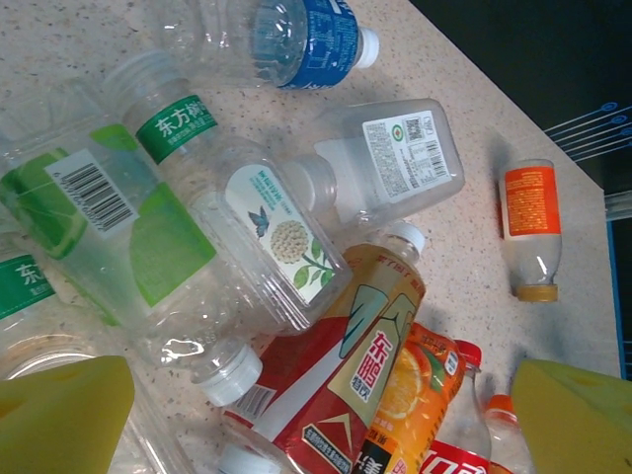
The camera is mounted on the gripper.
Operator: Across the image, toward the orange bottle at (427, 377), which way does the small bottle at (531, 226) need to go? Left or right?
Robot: Left.
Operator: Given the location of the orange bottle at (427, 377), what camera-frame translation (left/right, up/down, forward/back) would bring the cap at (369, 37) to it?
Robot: 1.2 inches to the right, then 9.6 inches down, then 1.8 inches back.
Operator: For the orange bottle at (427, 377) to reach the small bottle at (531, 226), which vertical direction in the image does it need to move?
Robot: Up.
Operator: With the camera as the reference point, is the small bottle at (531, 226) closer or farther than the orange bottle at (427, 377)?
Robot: Farther.
